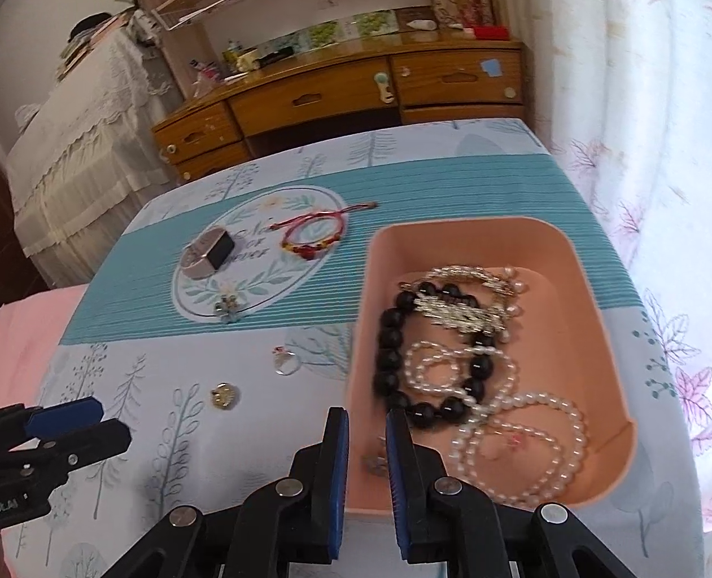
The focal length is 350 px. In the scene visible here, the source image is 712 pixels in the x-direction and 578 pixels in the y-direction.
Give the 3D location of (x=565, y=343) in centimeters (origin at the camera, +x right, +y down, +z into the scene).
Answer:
(13.1, 3.0, 18.6)

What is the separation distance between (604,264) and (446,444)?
19.0cm

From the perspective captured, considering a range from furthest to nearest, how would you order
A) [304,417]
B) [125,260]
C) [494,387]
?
[125,260], [304,417], [494,387]

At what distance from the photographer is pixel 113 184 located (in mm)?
1073

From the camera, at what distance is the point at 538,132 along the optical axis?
0.67 metres

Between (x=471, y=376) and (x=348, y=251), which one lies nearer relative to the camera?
(x=471, y=376)

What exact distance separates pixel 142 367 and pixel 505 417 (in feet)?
1.00

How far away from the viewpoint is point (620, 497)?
11.7 centimetres

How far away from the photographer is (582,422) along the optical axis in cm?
14.9

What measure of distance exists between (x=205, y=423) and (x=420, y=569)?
0.17 m

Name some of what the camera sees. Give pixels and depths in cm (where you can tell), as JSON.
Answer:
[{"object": "pink tray", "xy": [546, 242], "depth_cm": 20.6}, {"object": "black bead bracelet", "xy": [389, 355]}]

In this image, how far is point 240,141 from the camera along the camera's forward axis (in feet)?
3.36

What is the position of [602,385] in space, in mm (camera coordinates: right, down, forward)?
(123, 44, 136)

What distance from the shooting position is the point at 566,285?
193mm

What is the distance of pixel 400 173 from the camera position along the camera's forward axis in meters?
0.37

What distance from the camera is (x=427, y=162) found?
0.38m

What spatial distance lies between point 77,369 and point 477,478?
43.3 centimetres

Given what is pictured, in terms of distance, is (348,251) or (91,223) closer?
(348,251)
